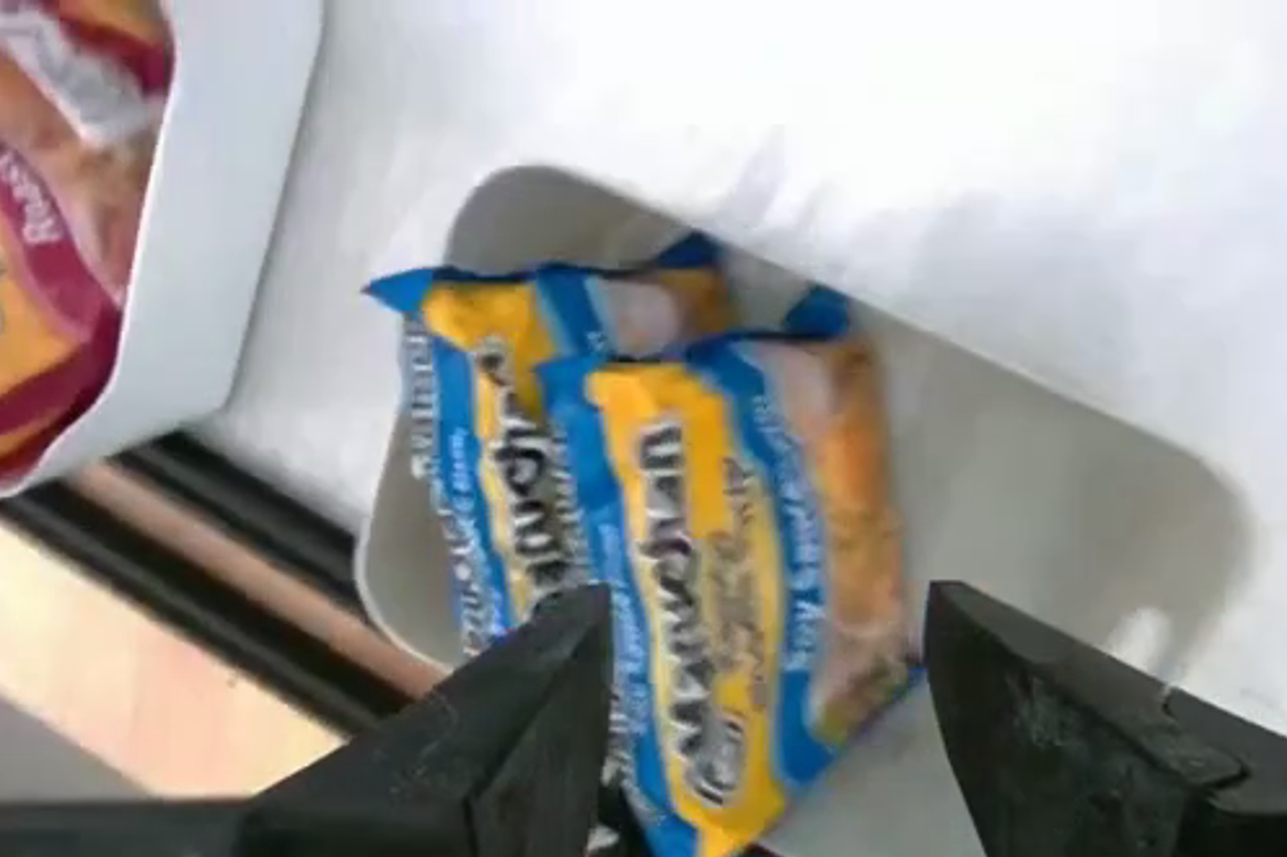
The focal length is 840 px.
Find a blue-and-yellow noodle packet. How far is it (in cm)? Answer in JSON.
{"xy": [721, 436], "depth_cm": 19.9}
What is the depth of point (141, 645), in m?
0.362
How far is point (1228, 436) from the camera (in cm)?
23.8
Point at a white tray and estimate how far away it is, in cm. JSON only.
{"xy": [244, 40], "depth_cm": 24.5}
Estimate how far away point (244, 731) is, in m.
0.362
